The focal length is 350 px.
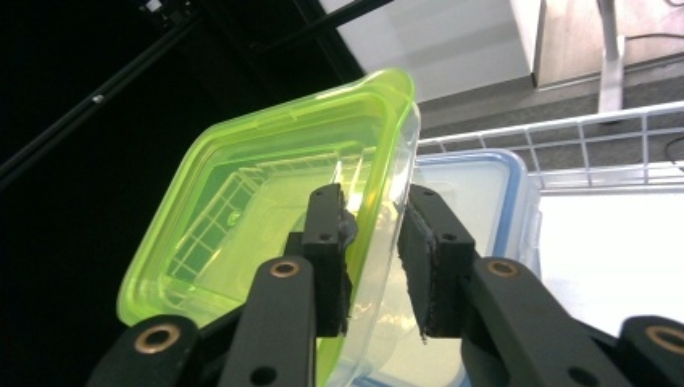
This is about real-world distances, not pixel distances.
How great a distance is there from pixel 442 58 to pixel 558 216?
165.0 cm

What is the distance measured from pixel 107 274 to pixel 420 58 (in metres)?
1.557

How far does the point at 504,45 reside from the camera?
1528 mm

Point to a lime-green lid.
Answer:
(266, 234)

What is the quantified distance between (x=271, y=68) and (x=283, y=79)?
0.208 ft

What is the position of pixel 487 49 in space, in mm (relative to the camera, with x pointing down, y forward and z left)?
(-646, 1564, -657)

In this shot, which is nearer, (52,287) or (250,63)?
(52,287)

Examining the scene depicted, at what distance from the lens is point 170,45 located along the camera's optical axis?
1102 mm

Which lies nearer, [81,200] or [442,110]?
[81,200]

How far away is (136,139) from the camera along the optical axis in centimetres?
106.0

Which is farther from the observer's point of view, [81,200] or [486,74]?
[486,74]

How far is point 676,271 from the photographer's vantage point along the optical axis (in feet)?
0.520

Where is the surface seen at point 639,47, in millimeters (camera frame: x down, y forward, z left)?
(-581, 1390, -1189)

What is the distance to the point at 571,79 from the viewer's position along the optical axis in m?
1.467

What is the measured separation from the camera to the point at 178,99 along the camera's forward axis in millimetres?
1156

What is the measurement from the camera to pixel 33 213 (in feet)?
2.876

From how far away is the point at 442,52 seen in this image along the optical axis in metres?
1.647

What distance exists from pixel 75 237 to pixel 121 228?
4.52 inches
